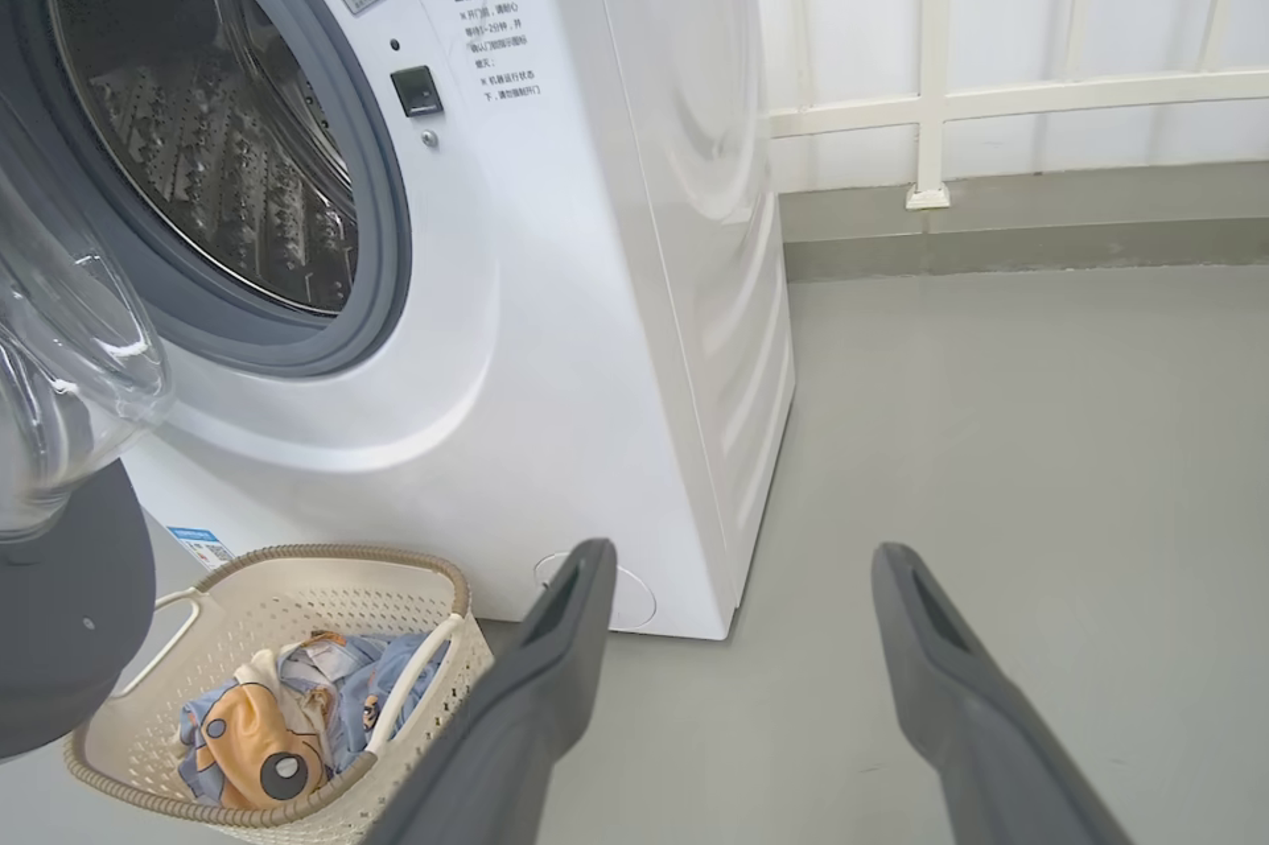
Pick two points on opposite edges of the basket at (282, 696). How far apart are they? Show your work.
Physical size ≈ 21.8 cm
Edge pixels: (202, 821), (378, 548)
Size in pixels = √((378 - 202)² + (821 - 548)²) = 325 px
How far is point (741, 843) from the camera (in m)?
0.445
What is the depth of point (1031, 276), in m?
0.967
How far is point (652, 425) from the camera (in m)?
0.404
